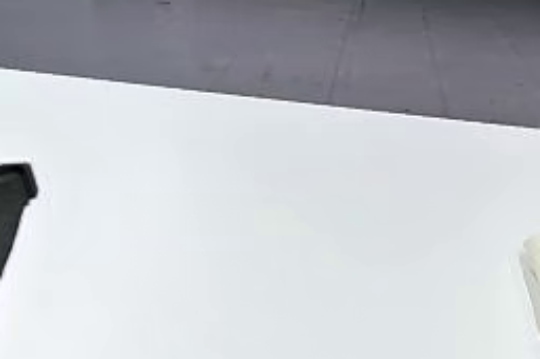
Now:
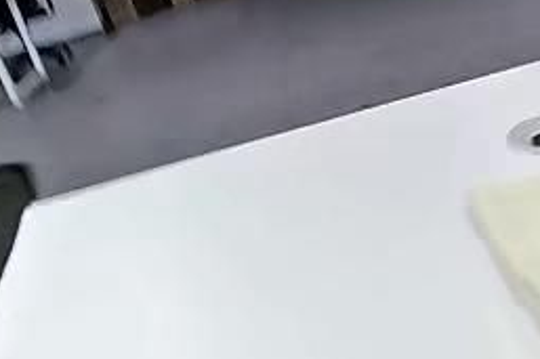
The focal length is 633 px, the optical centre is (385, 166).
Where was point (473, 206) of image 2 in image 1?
[525, 253]
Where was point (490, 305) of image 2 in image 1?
[522, 356]
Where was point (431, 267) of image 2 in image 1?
[471, 296]
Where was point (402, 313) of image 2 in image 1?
[432, 331]
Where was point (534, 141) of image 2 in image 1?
out of view
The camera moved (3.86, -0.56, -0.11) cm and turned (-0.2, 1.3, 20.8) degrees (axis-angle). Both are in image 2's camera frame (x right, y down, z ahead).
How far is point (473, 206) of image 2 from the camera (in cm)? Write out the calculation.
Same point in image 1: (525, 253)
Lens distortion: small
Corrected for the turn = (525, 253) rotated by (0.2, -1.3, -20.8) degrees = (531, 198)
Disparity in x = 531 − 473 = 58 px
Pixels from centre = 531 − 385 = 146 px
Depth = (focal length × move right − pixels from centre × move ahead) ÷ disparity = (633 × 3.86 − 146 × (-0.11)) ÷ 58 = (2443.38 − (-16.06)) ÷ 58 = 2459.44 ÷ 58 = 42.4 cm
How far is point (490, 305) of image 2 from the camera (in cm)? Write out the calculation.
Same point in image 1: (522, 356)
Lens distortion: small
Corrected for the turn = (522, 356) rotated by (0.2, -1.3, -20.8) degrees = (565, 295)
Disparity in x = 565 − 490 = 75 px
Pixels from centre = 565 − 385 = 180 px
Depth = (focal length × move right − pixels from centre × move ahead) ÷ disparity = (633 × 3.86 − 180 × (-0.11)) ÷ 75 = (2443.38 − (-19.8)) ÷ 75 = 2463.18 ÷ 75 = 32.8 cm
